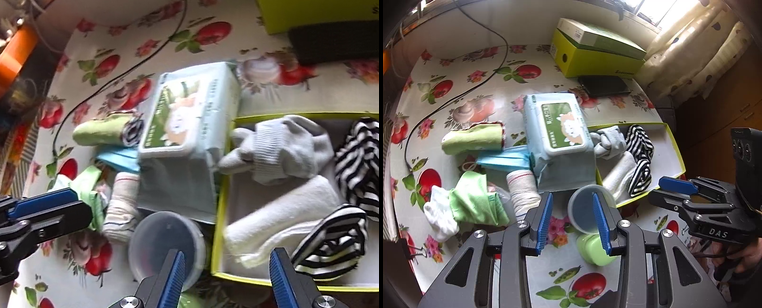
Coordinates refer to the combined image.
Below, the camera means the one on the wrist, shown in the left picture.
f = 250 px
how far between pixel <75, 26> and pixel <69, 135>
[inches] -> 13.2
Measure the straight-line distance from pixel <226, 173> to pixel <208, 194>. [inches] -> 1.0
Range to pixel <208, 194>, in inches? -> 8.5
